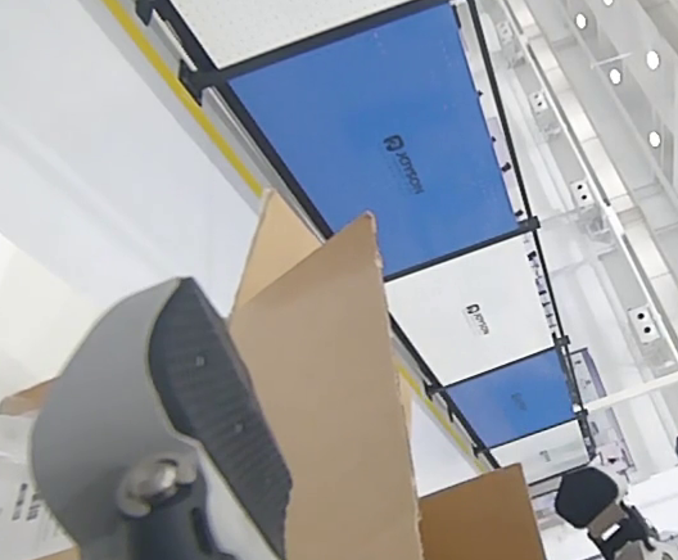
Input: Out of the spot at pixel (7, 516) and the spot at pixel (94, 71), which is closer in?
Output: The spot at pixel (7, 516).
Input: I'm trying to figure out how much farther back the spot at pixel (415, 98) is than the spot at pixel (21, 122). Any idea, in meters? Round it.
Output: 1.1 meters.
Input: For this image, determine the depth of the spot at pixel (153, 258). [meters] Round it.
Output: 2.0 meters.
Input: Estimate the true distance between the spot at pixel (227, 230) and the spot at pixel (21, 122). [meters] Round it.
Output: 0.9 meters.
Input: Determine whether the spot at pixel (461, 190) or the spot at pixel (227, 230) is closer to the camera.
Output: The spot at pixel (227, 230).
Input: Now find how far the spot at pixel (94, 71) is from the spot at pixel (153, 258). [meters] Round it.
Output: 0.6 meters.
